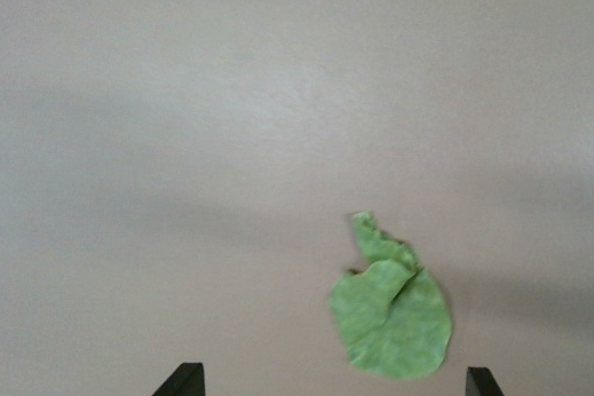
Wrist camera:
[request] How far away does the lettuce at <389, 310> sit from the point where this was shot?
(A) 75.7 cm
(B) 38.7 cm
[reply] (B) 38.7 cm
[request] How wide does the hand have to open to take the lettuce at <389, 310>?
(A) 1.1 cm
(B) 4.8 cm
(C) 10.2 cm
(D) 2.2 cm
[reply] (C) 10.2 cm
